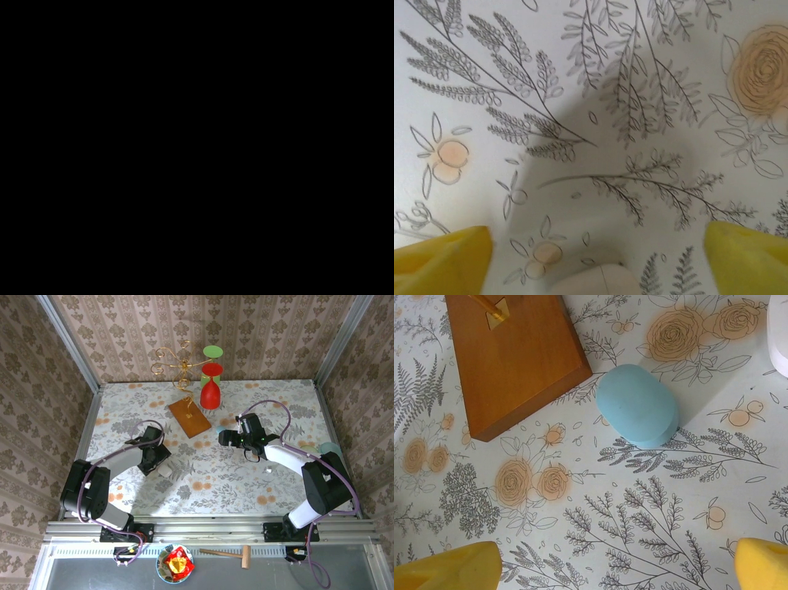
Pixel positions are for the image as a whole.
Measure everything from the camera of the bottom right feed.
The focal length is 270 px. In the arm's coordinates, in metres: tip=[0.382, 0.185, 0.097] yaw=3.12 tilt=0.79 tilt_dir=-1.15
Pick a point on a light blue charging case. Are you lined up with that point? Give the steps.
Light blue charging case: at (638, 406)
Going straight down, the gripper lands at: (669, 539)
Offset right in the picture ≈ -0.007 m
Offset up in the picture ≈ 0.079 m
Picture right, in the arm's axes = (cos(yaw), sin(yaw)) = (cos(3.12), sin(3.12)) = (-1.000, 0.022)
Picture up, in the arm's axes = (-sin(yaw), cos(yaw)) = (-0.022, -1.000)
Move = offset right × picture right + offset up × picture up = -0.007 × (-1.000, 0.022) + 0.079 × (-0.022, -1.000) = (0.005, -0.079) m
Target = tip + move = (0.382, 0.185) + (0.005, -0.079) = (0.387, 0.106) m
Length of the move = √(0.005² + (-0.079)²) = 0.079 m
Lined up (within 0.02 m)? 0.079 ≥ 0.02, so no
